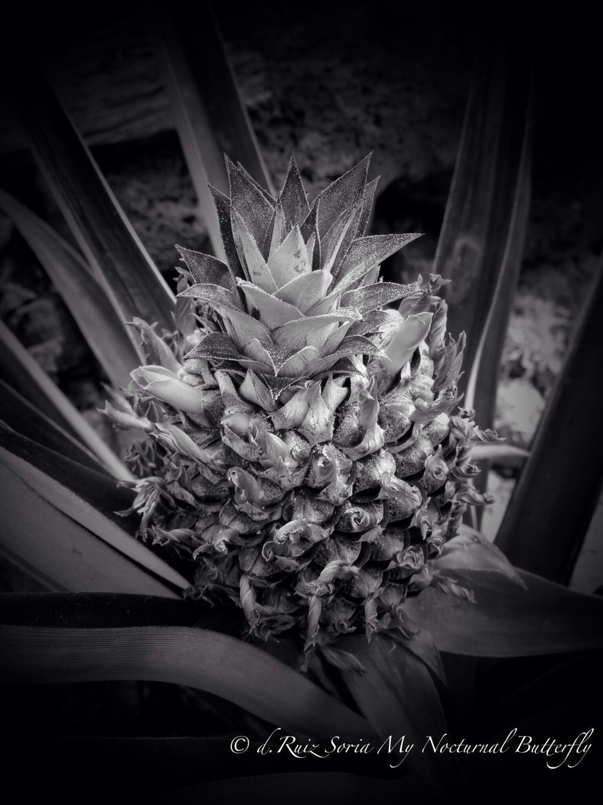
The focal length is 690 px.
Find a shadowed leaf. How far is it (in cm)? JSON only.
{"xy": [90, 206], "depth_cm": 23.0}
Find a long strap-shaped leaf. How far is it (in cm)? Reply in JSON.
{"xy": [488, 213], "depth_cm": 23.6}
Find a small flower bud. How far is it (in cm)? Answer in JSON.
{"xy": [169, 388], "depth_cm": 16.4}
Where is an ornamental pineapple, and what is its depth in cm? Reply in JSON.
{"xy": [304, 419], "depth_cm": 16.0}
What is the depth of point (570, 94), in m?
0.333
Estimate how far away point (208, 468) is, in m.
0.167
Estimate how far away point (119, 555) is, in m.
0.182
